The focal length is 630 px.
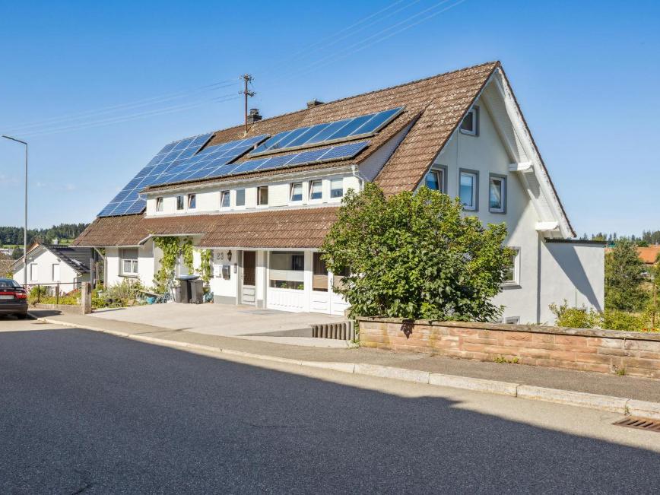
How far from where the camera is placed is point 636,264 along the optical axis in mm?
64999

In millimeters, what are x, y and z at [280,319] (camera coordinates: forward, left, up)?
(20241, 1596, -2310)

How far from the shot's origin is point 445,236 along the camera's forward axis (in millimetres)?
13112

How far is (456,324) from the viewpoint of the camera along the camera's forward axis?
38.3 feet

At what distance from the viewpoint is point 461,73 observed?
2324cm

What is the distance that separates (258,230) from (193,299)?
5085 mm

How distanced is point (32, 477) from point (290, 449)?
2307mm

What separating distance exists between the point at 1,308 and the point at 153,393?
15598mm

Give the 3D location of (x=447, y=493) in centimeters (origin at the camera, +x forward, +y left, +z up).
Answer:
(502, -92, -193)

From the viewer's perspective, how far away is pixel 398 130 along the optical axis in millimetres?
21881

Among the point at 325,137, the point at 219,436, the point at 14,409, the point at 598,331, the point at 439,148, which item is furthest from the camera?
the point at 325,137

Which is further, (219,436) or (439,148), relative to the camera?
(439,148)

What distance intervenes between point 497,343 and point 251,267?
50.0ft

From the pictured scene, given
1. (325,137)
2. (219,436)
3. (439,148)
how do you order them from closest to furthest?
(219,436), (439,148), (325,137)

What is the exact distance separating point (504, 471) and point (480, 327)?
5.92 m

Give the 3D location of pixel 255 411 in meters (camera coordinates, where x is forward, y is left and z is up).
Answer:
(7.81, 0.93, -2.03)

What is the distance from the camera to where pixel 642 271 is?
6610 cm

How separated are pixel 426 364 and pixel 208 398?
4040mm

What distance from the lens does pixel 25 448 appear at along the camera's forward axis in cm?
611

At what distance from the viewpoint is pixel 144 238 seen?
1154 inches

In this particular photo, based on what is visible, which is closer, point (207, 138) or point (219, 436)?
point (219, 436)

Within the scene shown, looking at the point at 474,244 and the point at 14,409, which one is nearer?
the point at 14,409

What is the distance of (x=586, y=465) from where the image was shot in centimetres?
575
